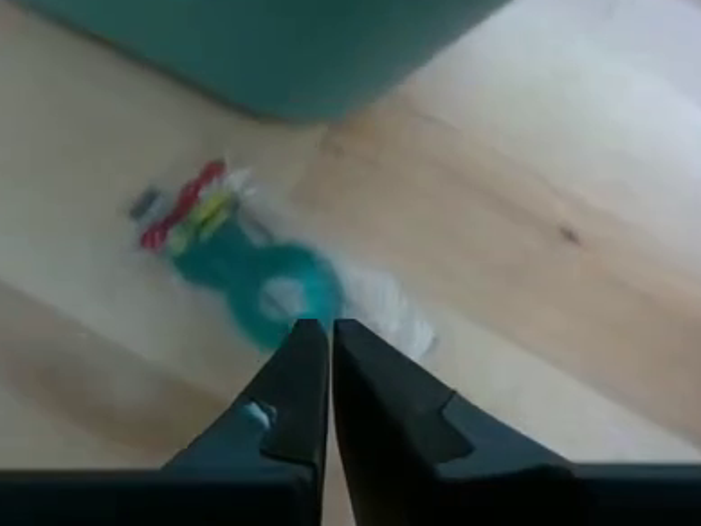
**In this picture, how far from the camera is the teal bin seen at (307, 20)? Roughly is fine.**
9 centimeters

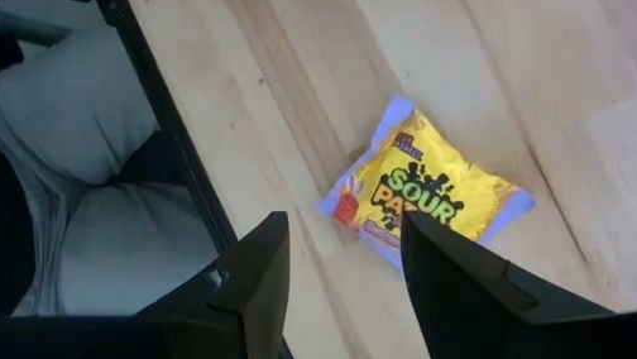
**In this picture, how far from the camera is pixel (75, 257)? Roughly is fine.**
47 centimeters

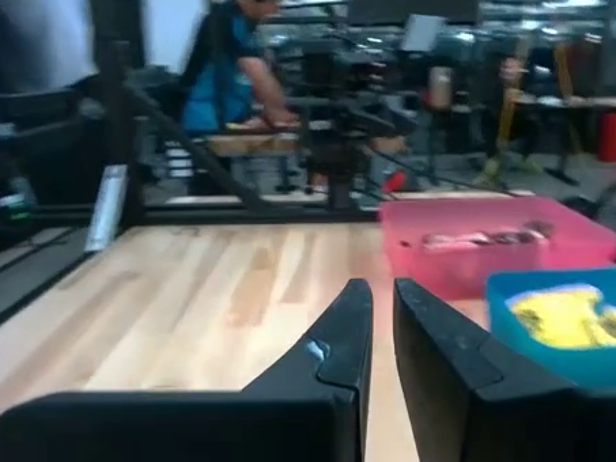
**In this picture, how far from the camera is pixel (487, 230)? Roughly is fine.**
66 centimeters

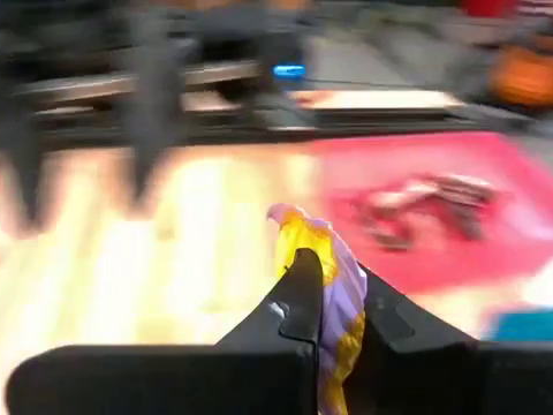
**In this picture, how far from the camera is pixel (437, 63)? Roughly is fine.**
346 centimeters

